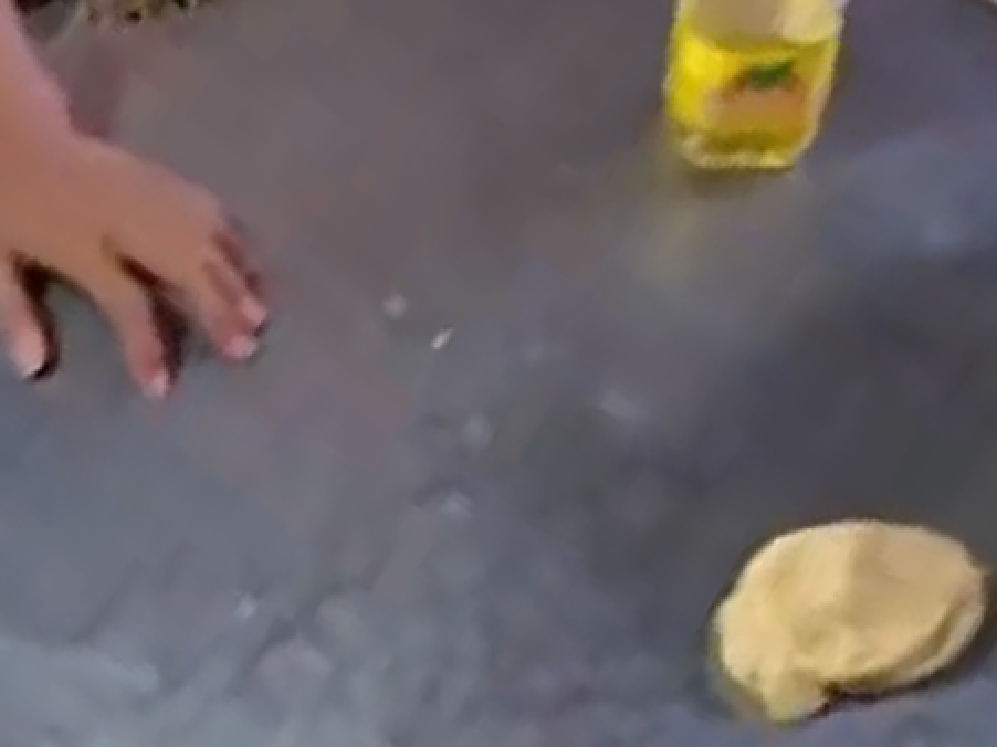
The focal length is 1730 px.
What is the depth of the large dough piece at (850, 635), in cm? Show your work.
Edge pixels: (709, 653), (987, 567)
True span ≈ 12.0 cm
Span in pixels = √((987 - 709)² + (653 - 567)²) = 291 px
Depth = focal length × true span / span in pixels = 1730 × 12.0 / 291 = 71.3 cm
